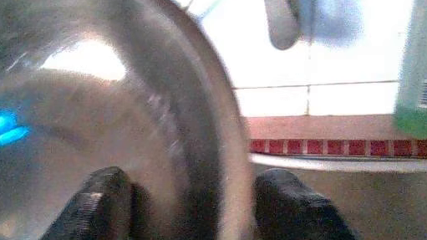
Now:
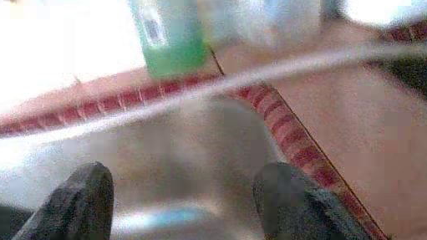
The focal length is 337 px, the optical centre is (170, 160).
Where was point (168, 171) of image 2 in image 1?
[394, 225]
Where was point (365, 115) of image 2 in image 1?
out of view
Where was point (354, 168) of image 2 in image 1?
out of view
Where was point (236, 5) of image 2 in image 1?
out of view
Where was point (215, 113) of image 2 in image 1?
out of view
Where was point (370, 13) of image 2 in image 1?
out of view
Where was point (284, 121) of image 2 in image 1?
out of view
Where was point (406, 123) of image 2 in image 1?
out of view
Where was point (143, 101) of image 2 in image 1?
[392, 158]
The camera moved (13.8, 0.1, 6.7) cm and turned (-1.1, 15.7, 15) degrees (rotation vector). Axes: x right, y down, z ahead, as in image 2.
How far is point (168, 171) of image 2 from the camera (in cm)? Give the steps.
In image 1: (394, 225)
Lens distortion: small
With the camera's turn undone = (394, 225) rotated by (1.1, -15.7, -15) degrees = (286, 169)
Shift in x = 286 - 168 = 118 px
Pixels from centre = 286 - 170 = 116 px
Depth = (focal length * move right - pixels from centre * move ahead) / shift = (337 * 13.8 - 116 * 6.7) / 118 = (4650.6 - 777.2) / 118 = 3873.4 / 118 = 32.8 cm
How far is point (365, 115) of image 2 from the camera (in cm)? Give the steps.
In image 1: out of view, so can't triangulate
Depth by eye: about 21.0 cm
